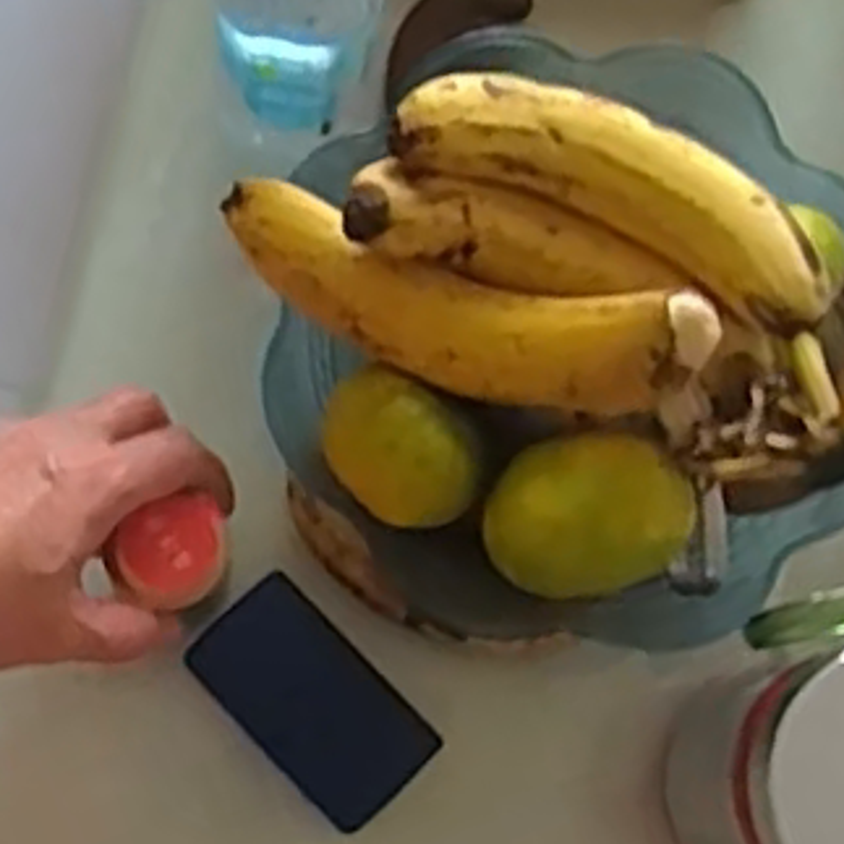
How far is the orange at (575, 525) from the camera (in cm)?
48.8
